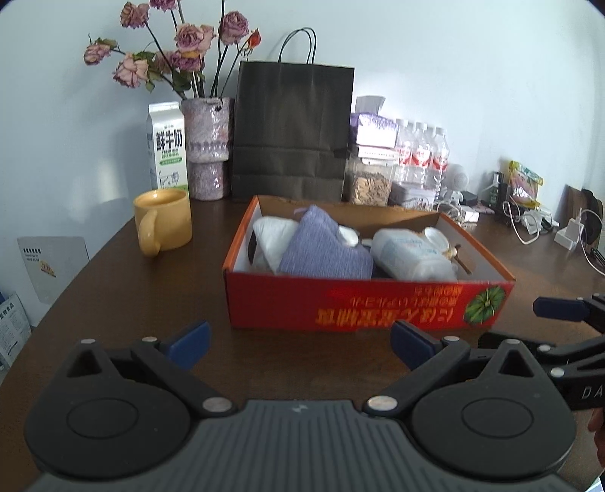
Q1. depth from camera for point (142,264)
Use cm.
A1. Close to 37.3 centimeters.

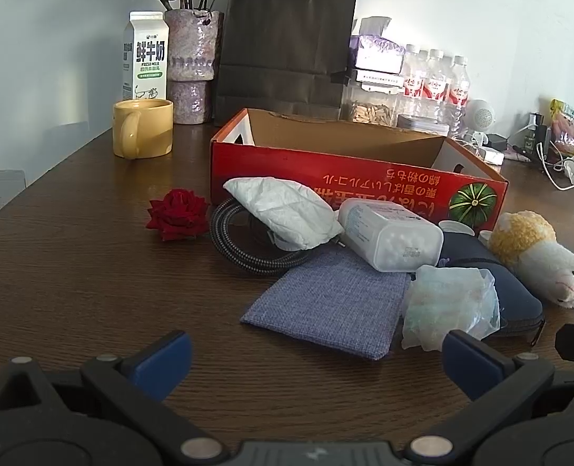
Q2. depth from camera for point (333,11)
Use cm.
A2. Close to 68.7 centimeters.

